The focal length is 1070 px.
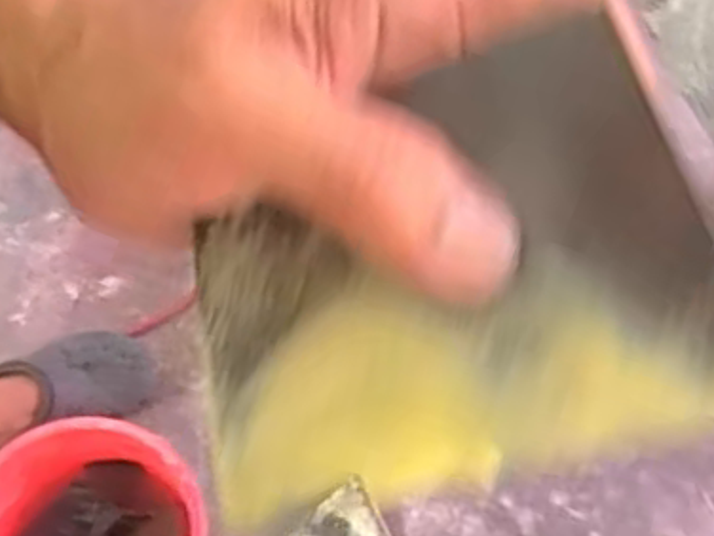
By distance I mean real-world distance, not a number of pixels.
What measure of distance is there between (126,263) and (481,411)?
4.059 ft

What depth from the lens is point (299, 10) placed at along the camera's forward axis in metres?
0.217

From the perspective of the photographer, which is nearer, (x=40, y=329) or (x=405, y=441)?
(x=405, y=441)

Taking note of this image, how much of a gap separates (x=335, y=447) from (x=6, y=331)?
4.105 feet

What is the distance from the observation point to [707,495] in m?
1.307

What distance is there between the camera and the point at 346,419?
0.226m

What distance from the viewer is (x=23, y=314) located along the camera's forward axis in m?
1.412

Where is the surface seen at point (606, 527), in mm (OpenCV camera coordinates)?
(300, 312, 1271)

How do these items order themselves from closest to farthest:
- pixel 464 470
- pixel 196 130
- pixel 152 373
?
pixel 196 130 < pixel 464 470 < pixel 152 373

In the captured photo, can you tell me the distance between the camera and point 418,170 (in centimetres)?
20.5

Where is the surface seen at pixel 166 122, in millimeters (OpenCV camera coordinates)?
(-35, -27, 199)

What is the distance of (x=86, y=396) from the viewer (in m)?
1.296

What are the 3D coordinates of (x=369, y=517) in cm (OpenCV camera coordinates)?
(0.3, 5.2, 22.4)

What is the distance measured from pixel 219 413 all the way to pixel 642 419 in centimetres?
9.3

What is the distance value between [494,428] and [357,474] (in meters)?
0.032

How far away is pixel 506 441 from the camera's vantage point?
212 mm

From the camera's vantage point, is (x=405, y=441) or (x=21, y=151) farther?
(x=21, y=151)

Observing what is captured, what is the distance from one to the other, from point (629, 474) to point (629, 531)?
0.074 m

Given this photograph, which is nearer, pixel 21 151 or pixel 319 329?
pixel 319 329

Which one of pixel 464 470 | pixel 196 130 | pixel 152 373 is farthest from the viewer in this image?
pixel 152 373

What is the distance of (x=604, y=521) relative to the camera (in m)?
1.276

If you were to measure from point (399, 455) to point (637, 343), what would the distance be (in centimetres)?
5.5

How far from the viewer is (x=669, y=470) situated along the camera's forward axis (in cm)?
131.3
